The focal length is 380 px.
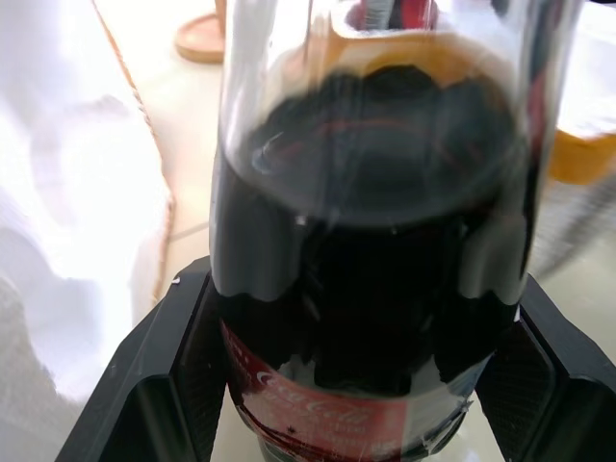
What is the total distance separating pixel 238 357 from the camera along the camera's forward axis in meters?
0.065

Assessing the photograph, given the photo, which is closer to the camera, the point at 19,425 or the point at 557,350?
the point at 557,350

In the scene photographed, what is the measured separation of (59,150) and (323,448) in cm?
14.1

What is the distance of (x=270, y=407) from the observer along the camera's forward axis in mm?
64

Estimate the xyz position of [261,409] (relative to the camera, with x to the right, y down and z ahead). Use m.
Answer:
(-0.008, 0.031, 0.066)

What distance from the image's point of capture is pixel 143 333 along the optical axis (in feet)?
0.206

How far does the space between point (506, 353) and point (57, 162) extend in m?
0.154

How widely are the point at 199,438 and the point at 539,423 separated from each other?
0.056m

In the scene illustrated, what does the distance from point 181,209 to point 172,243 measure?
2.9 cm

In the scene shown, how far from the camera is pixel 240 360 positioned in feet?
0.211

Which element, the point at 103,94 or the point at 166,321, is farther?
the point at 103,94

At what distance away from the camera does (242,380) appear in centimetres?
6.7

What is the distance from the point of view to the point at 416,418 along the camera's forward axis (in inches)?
2.39

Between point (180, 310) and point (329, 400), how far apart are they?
1.16 inches

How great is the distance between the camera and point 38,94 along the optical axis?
0.442 feet

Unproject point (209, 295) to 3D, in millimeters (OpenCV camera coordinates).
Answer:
(-18, 12, 70)

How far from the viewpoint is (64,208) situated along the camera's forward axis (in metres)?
0.136

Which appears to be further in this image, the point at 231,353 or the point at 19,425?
the point at 19,425

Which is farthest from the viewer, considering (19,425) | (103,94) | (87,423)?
(103,94)

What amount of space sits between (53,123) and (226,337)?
12.5cm

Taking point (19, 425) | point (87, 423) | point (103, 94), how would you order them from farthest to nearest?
point (103, 94), point (19, 425), point (87, 423)

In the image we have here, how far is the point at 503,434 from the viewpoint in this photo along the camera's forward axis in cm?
6.8

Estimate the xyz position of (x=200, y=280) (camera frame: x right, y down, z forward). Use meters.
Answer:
(-0.020, 0.009, 0.072)
